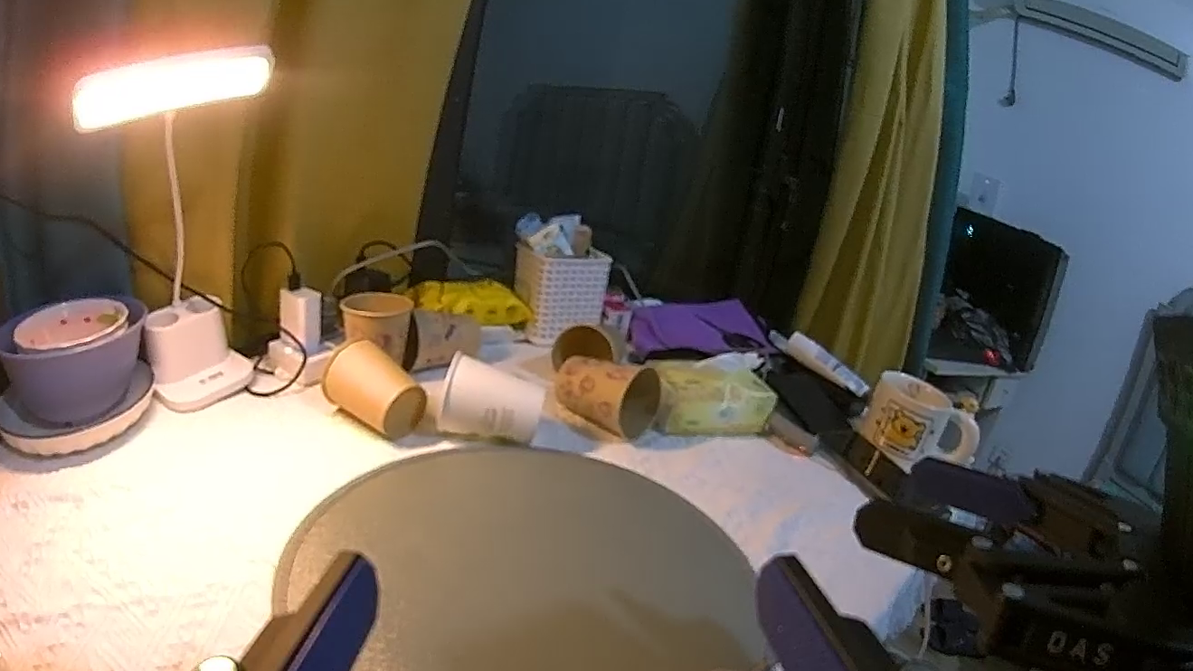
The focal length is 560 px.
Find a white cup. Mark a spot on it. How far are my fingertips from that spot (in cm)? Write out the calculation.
Where the fingertips would meet: at (561, 562), depth: about 13.1 cm
White cup: at (483, 401), depth: about 45.4 cm
Forward = object depth - fingertip depth = 45.4 - 13.1 = 32.3 cm
Right of the fingertips: about -6.5 cm
Down from the fingertips: about -4.8 cm
Distance = sqrt(forward^2 + right^2 + down^2) = sqrt(32.3^2 + (-6.5)^2 + (-4.8)^2) = 33.3 cm
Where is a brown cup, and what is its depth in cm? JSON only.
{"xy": [613, 397], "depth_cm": 48.9}
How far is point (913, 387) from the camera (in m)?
0.572
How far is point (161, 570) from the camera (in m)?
0.270
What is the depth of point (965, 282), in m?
1.491
